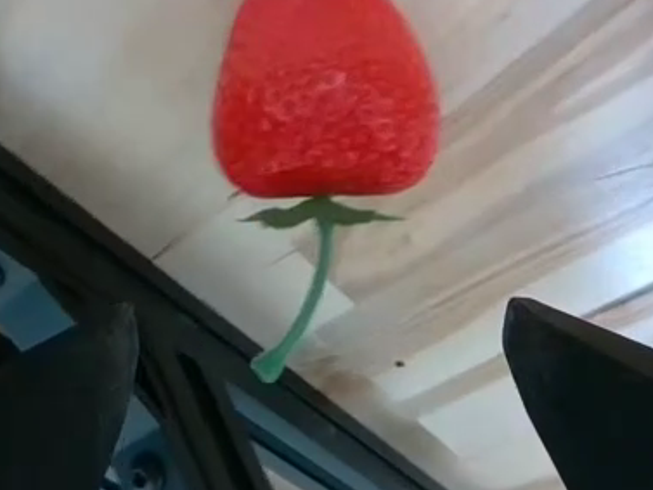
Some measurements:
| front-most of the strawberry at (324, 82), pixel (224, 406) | the strawberry at (324, 82) |
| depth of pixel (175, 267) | 6 inches |
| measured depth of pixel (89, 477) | 3 inches |
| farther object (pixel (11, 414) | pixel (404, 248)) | pixel (404, 248) |
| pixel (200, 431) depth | 5 inches |
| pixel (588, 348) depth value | 3 inches |
